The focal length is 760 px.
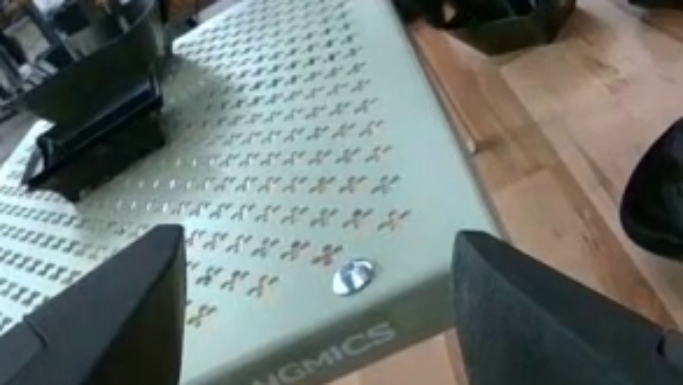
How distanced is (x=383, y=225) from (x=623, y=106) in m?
0.308

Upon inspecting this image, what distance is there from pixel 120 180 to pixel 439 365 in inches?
6.65

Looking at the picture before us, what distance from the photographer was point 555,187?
414mm

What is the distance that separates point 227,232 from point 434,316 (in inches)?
3.00

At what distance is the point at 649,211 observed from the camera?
33.5 centimetres

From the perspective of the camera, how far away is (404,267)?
0.521 feet

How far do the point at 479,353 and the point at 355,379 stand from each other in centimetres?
28.6

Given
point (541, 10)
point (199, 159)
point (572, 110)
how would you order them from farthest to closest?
point (541, 10) → point (572, 110) → point (199, 159)

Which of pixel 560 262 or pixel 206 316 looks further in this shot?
pixel 560 262

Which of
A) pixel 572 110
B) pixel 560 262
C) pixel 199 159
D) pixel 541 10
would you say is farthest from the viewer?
pixel 541 10

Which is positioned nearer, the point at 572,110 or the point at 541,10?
the point at 572,110

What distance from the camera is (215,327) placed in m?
0.176

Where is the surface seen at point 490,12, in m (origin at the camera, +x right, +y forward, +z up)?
(0.117, 0.608, 0.144)

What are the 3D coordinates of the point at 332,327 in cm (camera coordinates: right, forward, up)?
(-0.2, 15.7, -2.7)

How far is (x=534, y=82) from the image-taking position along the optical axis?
1.684 ft

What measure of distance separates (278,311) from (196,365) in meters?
0.022

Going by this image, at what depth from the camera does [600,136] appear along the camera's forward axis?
1.404ft

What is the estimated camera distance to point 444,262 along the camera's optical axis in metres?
0.153

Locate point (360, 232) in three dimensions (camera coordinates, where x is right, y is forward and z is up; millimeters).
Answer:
(4, 176, -9)

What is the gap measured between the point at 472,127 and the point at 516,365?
0.429 m

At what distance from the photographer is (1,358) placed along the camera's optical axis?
2.54 inches

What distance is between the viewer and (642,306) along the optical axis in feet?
1.063
